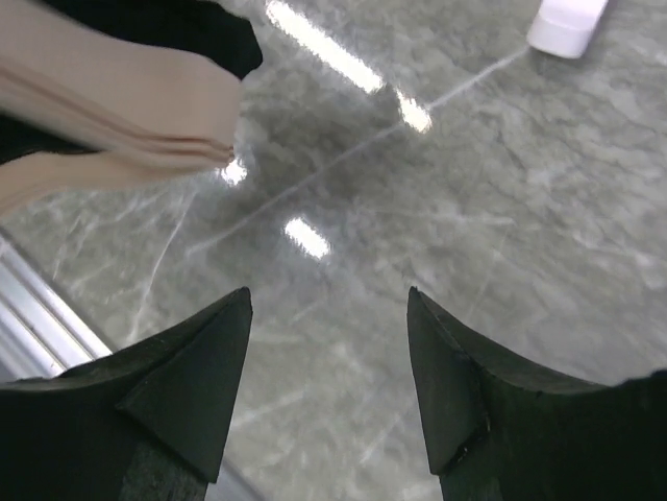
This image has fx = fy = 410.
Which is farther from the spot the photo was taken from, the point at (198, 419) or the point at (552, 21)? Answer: point at (552, 21)
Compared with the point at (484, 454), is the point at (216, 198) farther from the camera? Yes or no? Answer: yes
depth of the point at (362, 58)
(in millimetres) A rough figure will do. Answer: 256
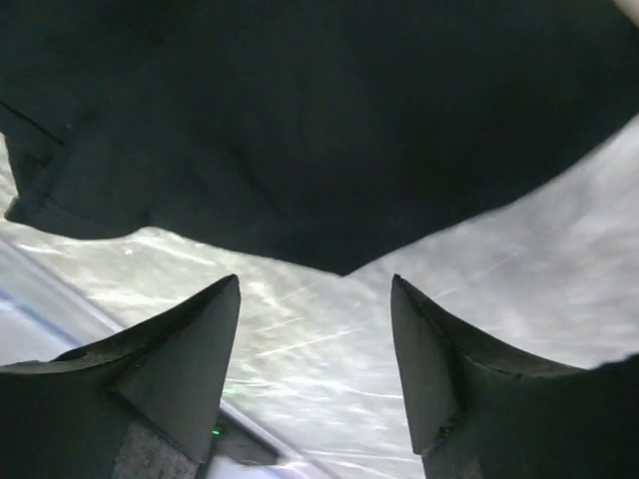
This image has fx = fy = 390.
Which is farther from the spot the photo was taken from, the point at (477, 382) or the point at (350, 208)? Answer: point at (350, 208)
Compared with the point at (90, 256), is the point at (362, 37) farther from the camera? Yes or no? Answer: no
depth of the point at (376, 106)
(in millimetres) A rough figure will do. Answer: 128
